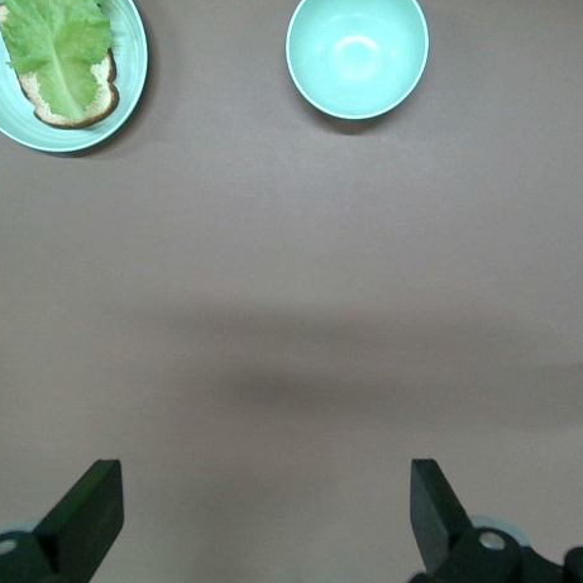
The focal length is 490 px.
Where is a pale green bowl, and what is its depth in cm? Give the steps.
Pixel: (358, 38)
Endpoints: (286, 47), (429, 47)
Span in pixels = 429 - 286 = 143 px
Actual span ~ 13.7 cm
Depth = focal length * actual span / span in pixels = 490 * 13.7 / 143 = 46.9 cm
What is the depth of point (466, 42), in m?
0.51
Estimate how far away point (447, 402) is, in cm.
56.8
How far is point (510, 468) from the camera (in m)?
0.58
